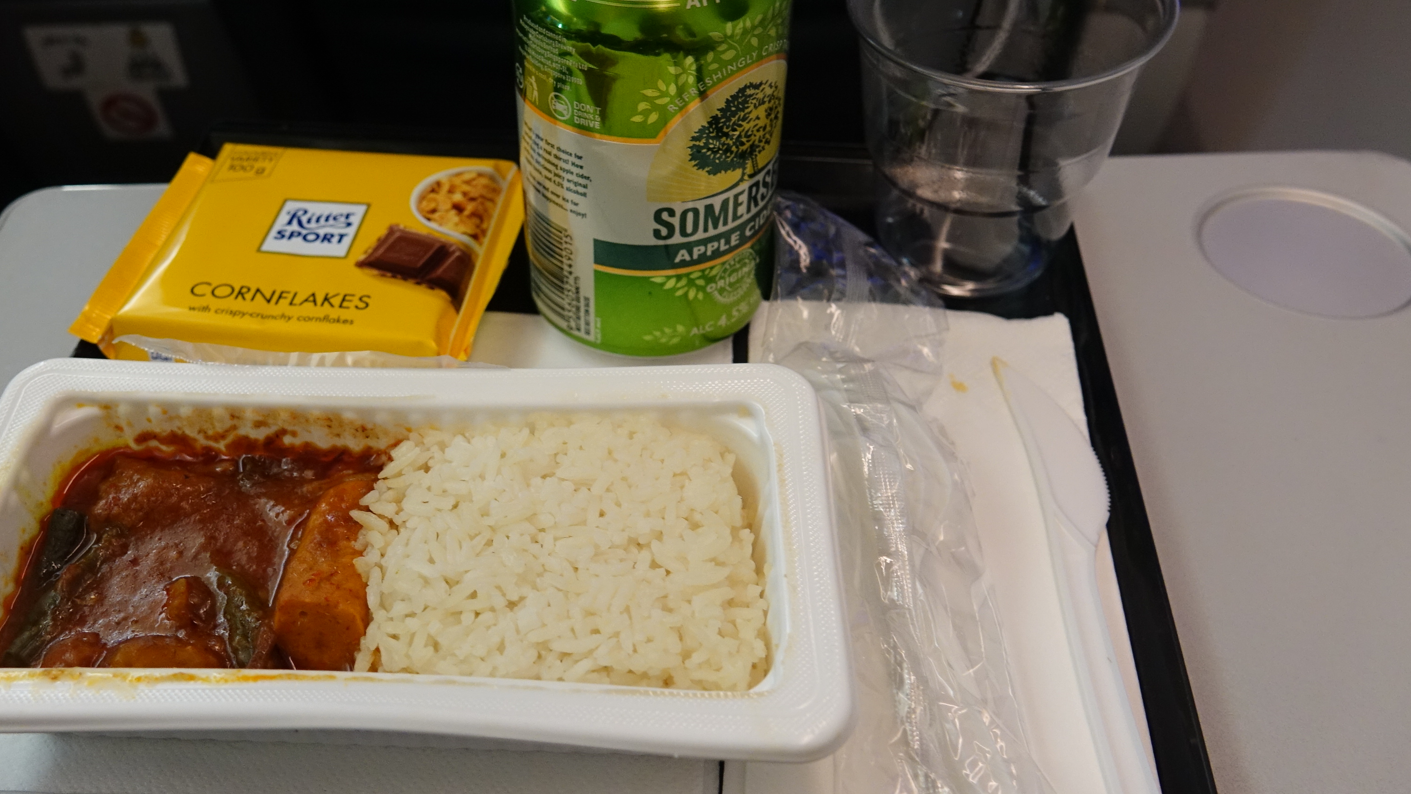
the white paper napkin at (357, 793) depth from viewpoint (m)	0.263
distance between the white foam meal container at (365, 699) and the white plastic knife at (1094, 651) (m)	0.151
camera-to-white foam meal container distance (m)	0.238
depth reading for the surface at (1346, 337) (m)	0.347
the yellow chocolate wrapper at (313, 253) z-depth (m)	0.346
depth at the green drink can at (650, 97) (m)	0.274
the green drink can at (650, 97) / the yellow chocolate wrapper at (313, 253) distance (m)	0.113
